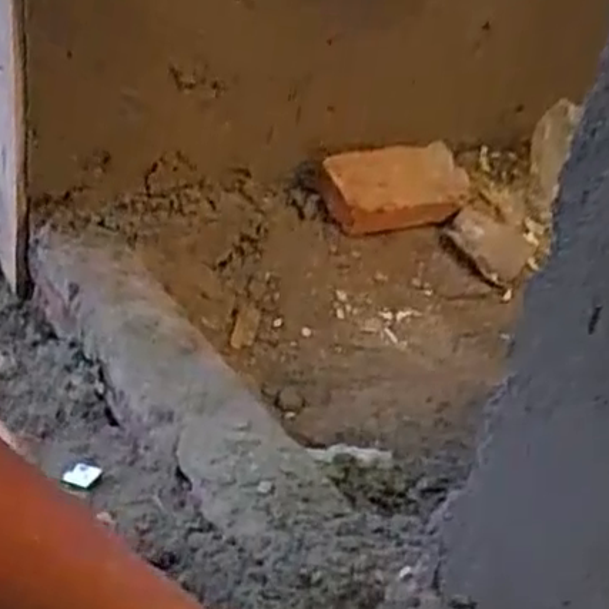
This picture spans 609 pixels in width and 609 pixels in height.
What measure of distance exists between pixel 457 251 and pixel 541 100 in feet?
0.731

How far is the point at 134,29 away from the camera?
96.7cm

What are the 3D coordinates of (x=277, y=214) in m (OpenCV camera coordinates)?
(-0.032, -0.099, 1.030)

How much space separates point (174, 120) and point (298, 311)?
0.951 ft

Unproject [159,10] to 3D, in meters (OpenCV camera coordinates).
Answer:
(-0.146, -0.290, 0.917)

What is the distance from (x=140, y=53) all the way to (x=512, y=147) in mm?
540

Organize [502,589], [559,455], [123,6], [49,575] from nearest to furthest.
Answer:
[49,575] → [559,455] → [502,589] → [123,6]

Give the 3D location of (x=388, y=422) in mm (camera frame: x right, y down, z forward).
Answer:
(80, 114, 884)

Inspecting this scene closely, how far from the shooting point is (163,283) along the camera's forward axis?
930 millimetres

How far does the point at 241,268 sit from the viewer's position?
1.030 metres

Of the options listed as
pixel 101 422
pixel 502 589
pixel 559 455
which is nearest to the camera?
pixel 559 455

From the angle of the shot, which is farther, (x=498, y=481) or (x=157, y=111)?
(x=157, y=111)

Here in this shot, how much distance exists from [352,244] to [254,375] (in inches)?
8.98

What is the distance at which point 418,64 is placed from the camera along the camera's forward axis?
40.96 inches

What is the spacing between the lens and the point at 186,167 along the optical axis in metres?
0.988

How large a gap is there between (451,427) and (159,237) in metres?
0.363

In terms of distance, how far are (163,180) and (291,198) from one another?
0.167m

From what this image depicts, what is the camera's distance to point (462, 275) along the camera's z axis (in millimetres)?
1102

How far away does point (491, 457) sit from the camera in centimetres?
48.1

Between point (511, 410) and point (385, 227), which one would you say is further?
point (385, 227)

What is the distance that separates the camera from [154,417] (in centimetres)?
78.5

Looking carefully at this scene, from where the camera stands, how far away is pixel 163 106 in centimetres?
110.2
